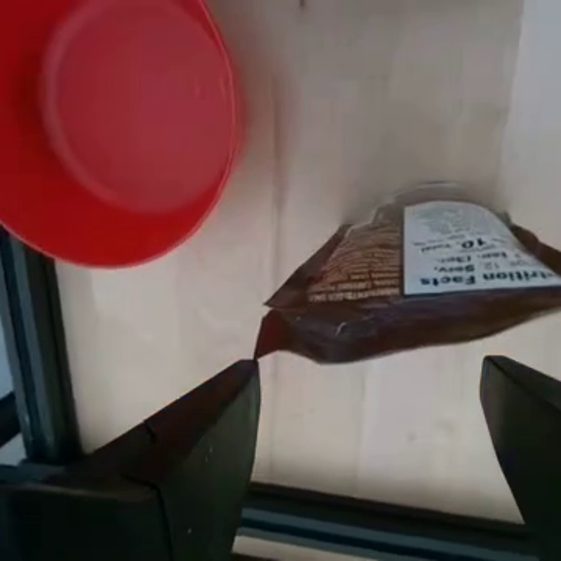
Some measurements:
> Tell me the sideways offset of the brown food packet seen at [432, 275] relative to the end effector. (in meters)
right 0.016 m
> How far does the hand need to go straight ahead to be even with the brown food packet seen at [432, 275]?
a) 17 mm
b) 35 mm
a)
